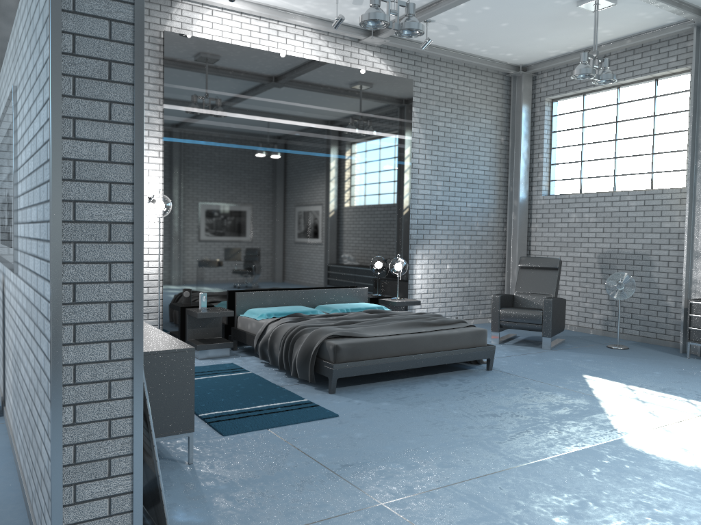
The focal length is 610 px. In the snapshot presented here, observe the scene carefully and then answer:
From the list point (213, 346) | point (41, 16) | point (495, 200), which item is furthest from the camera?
point (495, 200)

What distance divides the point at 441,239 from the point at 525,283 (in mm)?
1455

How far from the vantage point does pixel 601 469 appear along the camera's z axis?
3545mm

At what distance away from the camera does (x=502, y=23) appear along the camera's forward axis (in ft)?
24.7

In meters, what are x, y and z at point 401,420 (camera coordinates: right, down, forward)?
(0.37, 1.15, 4.43)

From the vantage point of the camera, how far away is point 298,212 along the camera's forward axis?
7482 mm

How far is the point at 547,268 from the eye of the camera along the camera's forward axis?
801 centimetres

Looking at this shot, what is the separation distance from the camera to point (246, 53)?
7.02 metres

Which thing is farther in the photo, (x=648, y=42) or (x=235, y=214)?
(x=648, y=42)

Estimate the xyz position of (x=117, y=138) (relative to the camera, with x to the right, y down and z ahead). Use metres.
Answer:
(-0.84, -0.45, 2.18)

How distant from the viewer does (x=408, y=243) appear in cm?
844

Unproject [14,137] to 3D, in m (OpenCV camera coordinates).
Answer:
(-1.81, -0.67, 3.27)

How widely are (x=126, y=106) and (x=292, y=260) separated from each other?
5308mm

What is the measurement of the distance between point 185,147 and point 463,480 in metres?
4.82

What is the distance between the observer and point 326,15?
7352 millimetres

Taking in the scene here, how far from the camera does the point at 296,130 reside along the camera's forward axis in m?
7.42

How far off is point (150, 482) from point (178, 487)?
60 cm

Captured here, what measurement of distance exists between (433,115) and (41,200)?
7.11 meters

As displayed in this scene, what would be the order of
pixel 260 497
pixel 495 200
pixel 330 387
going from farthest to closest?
pixel 495 200
pixel 330 387
pixel 260 497

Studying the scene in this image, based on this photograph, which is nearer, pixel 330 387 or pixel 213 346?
pixel 330 387

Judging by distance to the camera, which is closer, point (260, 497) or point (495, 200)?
point (260, 497)

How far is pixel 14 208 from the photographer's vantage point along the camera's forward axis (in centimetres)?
329

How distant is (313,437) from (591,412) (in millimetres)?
2223
